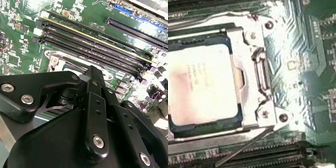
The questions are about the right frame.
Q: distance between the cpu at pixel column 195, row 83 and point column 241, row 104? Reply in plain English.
The distance of the cpu at pixel column 195, row 83 from point column 241, row 104 is about 3.0 cm.

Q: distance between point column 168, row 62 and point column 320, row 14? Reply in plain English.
The distance of point column 168, row 62 from point column 320, row 14 is about 9.8 cm.

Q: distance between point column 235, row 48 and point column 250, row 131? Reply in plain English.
The distance of point column 235, row 48 from point column 250, row 131 is about 5.1 cm.

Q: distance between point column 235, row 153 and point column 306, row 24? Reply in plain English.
The distance of point column 235, row 153 from point column 306, row 24 is about 8.9 cm.

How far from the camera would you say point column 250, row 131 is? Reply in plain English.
Point column 250, row 131 has a depth from the camera of 21.4 cm.

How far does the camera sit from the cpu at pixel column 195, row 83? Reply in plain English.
In this image, the depth of the cpu at pixel column 195, row 83 is roughly 19.7 cm.

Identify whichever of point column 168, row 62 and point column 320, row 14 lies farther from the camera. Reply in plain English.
Comparing point column 320, row 14 and point column 168, row 62, the more distant object is point column 320, row 14.

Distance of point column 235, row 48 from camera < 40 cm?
yes

